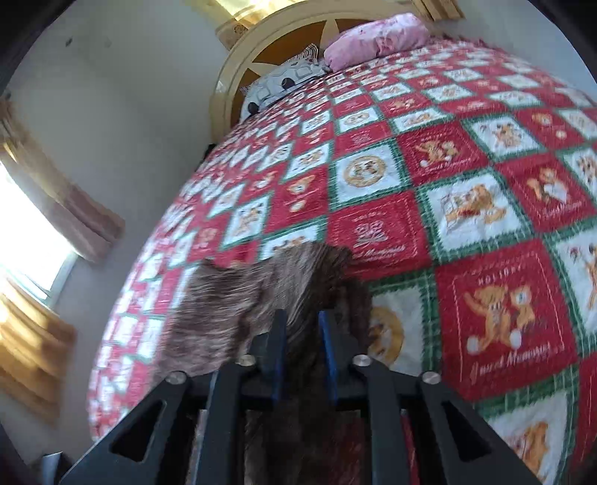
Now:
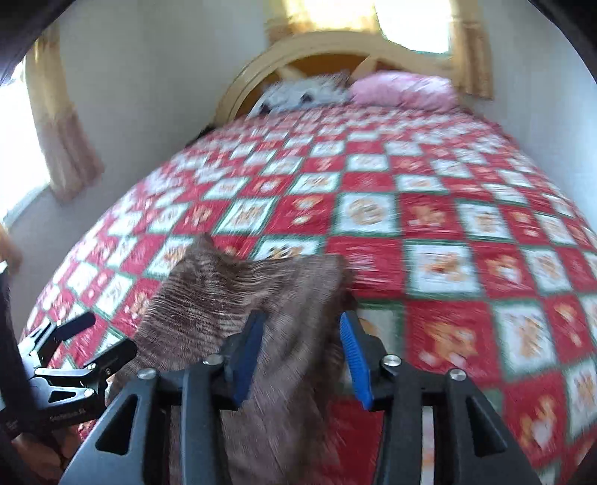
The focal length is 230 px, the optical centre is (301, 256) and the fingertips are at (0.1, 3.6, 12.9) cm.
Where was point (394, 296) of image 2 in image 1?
[414, 266]
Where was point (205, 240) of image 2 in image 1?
[202, 262]
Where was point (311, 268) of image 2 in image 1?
[287, 267]
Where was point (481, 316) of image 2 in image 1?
[535, 262]
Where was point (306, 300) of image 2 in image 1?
[285, 305]
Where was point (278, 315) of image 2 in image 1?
[260, 327]
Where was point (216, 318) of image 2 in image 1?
[209, 339]
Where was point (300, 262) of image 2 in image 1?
[278, 261]
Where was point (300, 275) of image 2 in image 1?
[277, 277]
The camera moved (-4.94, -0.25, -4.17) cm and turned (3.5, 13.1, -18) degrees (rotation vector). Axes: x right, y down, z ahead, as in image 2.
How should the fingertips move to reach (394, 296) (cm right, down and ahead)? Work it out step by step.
Match in image 1: (414, 266)
Lens distortion: small
With the camera's turn undone = (414, 266) rotated by (-3.5, -13.1, 18) degrees = (346, 303)
Shift in x = 346 - 394 = -48 px
Pixels from centre = 346 - 301 = 45 px
Depth = (focal length · move right - pixels from centre · move ahead) / shift = (230 · (-4.94) - 45 · (-4.17)) / (-48) = (-1136.2 - (-187.65)) / (-48) = -948.55 / (-48) = 19.8 cm
Right of the camera ≈ 8.6 cm
Down from the camera ≈ 3.7 cm
Offset = (right, down, depth) - fingertips = (8.6, 3.7, 19.8) - (0.1, 3.6, 12.9) = (8.5, 0.1, 6.9) cm
Between the fingers? no
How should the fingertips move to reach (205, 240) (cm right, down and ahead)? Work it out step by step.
Match in image 1: (202, 262)
Lens distortion: small
With the camera's turn undone = (202, 262) rotated by (-3.5, -13.1, 18) degrees = (134, 234)
Shift in x = 134 - 205 = -71 px
Pixels from centre = 134 - 301 = -167 px
Depth = (focal length · move right - pixels from centre · move ahead) / shift = (230 · (-4.94) - (-167) · (-4.17)) / (-71) = (-1136.2 - 696.39) / (-71) = -1832.59 / (-71) = 25.8 cm
Right of the camera ≈ -11.5 cm
Down from the camera ≈ -1.9 cm
Offset = (right, down, depth) - fingertips = (-11.5, -1.9, 25.8) - (0.1, 3.6, 12.9) = (-11.6, -5.5, 12.9) cm
Between the fingers? no
